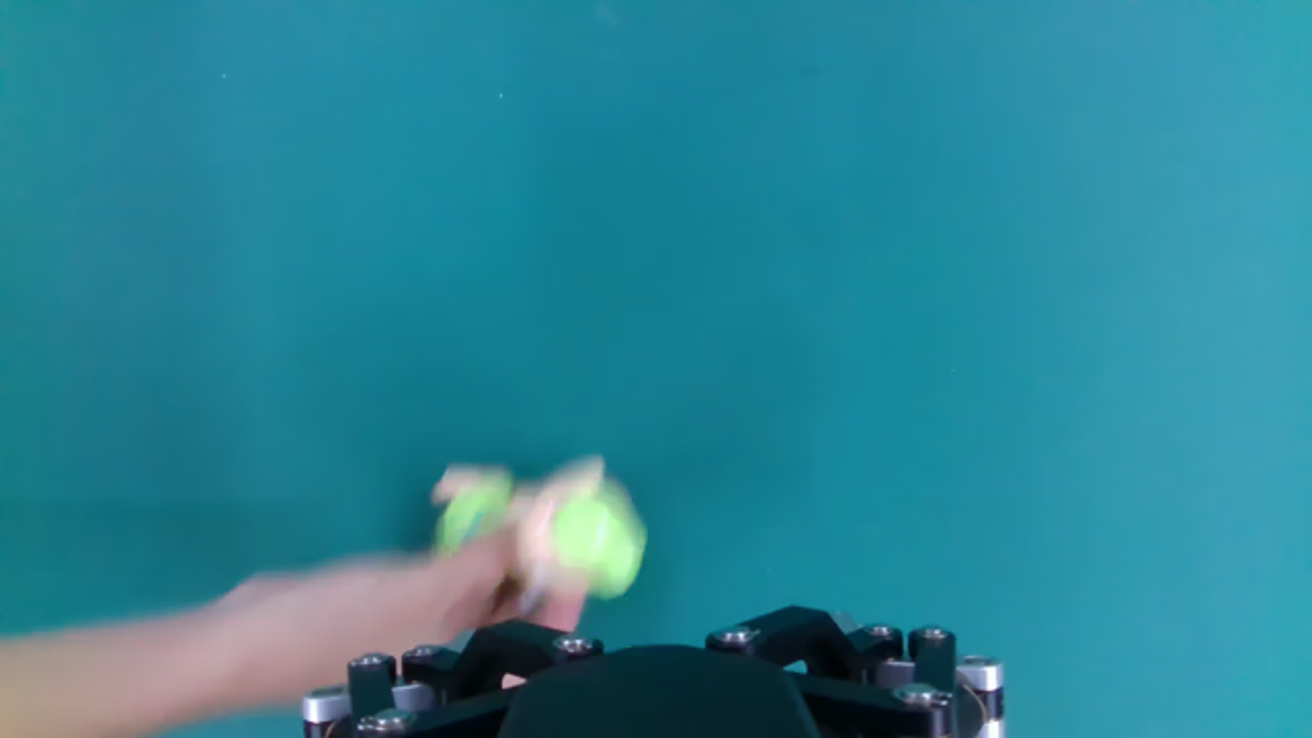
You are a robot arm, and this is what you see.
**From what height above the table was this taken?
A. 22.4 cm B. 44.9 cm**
B

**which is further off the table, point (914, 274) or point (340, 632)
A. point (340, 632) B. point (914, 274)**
A

